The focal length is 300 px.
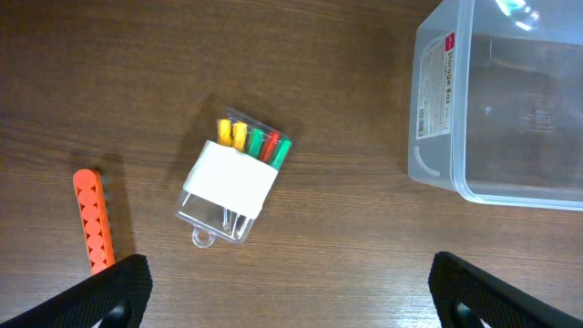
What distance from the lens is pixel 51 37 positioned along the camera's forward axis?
27.6cm

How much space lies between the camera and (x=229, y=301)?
0.953 feet

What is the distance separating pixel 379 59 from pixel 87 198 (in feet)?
1.004

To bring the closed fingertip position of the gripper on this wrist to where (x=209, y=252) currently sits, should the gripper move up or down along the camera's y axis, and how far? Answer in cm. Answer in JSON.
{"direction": "down", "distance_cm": 5.2}

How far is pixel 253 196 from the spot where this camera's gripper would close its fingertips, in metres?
0.173

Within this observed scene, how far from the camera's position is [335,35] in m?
0.300

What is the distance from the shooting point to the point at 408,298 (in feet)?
1.010

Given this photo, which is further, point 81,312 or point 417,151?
point 417,151

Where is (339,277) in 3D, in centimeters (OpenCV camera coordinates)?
(4.8, 11.5, 30.1)

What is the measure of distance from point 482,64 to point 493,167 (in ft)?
0.366

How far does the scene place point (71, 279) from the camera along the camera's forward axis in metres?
0.277

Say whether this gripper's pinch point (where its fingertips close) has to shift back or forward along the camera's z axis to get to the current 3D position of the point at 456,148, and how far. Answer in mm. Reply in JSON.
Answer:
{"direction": "forward", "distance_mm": 114}

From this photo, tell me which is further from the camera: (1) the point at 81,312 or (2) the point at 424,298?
(2) the point at 424,298

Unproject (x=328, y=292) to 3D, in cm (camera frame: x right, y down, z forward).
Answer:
(3.6, 13.0, 30.0)

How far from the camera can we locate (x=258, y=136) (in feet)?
0.903

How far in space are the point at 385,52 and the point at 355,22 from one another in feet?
0.143

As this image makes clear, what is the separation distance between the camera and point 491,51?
0.317 m

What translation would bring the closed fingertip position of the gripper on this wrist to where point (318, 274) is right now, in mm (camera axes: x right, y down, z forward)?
(27, 77, 204)

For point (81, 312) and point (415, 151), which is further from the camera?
point (415, 151)

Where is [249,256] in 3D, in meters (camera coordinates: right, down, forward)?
(-0.043, 0.091, 0.292)

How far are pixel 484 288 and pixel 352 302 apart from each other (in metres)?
0.258

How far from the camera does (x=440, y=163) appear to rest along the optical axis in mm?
227

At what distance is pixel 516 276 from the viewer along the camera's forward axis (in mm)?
319

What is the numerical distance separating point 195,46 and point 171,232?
183 mm

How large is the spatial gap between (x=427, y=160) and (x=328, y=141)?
0.310 feet
